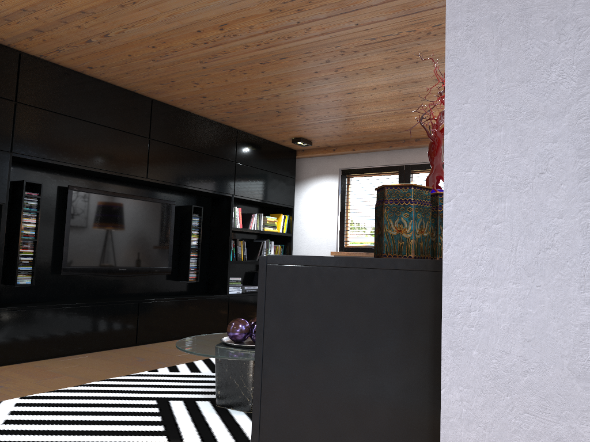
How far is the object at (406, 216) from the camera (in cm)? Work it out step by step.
Endpoints: (403, 183), (403, 258)
Real size ≈ 13.7 cm
Apparent size = 258 − 183 = 75 px
Focal length ≈ 510 px
Distance from the camera = focal length × real size / apparent size = 510 × 13.7 / 75 = 93.2 cm
